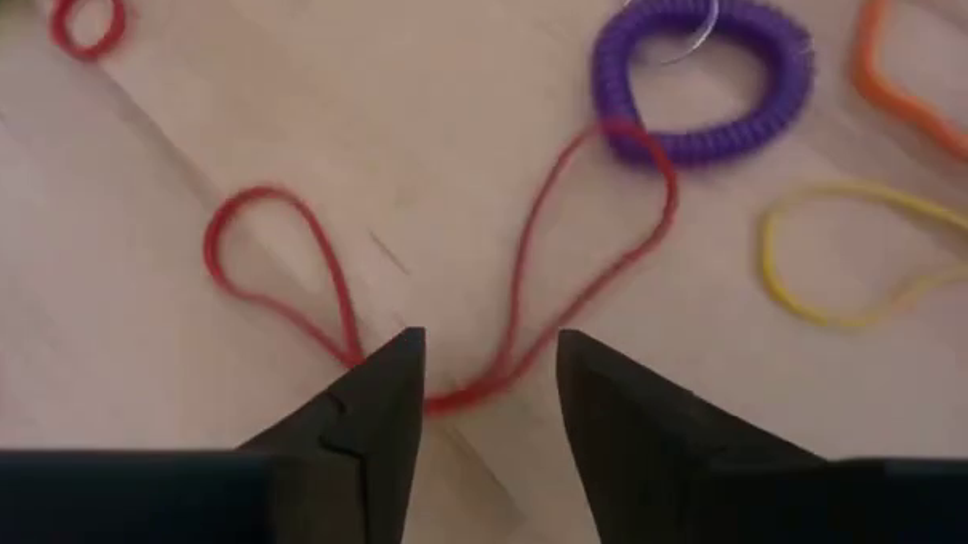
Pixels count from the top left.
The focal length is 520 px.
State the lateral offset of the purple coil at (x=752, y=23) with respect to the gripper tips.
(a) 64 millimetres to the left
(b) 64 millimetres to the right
b
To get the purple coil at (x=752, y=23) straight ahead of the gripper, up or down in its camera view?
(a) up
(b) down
a
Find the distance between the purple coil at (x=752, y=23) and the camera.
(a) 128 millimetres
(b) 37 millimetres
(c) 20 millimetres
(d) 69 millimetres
a
